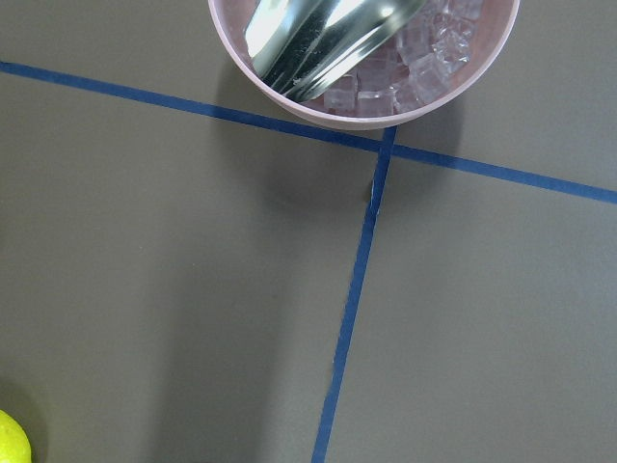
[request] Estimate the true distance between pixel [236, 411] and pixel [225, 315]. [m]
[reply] About 0.076 metres.
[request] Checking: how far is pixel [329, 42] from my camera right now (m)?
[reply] About 0.306 metres.
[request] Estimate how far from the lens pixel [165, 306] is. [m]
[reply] About 0.365 metres.
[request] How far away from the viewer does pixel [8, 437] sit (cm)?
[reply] About 33.7 centimetres.
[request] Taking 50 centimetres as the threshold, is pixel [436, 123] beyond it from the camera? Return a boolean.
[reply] False
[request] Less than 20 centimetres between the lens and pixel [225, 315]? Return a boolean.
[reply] False
